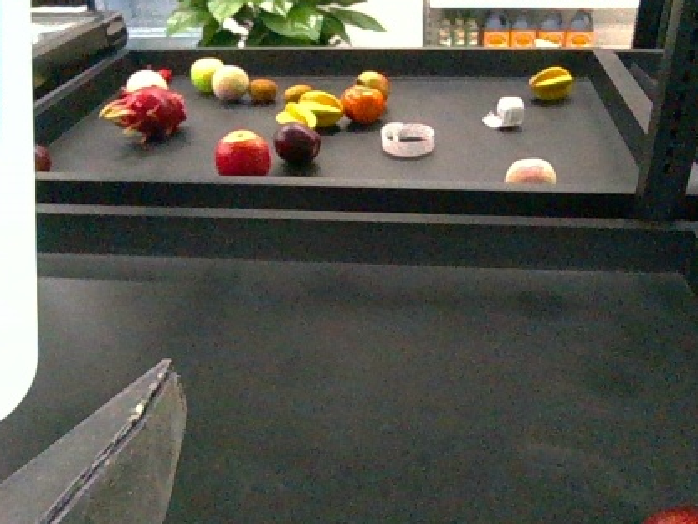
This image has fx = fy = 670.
What distance separates the spot at 123,97 from the spot at 226,171 (cm)? Format: JSON Answer: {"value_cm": 37.2}
Please tell me whether the spot at 682,344 or the spot at 235,178 is farther from the camera. Format: JSON Answer: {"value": "spot at 235,178"}
What's the distance from my viewpoint to the spot at 123,97 (cm)? Format: JSON Answer: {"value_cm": 133.0}
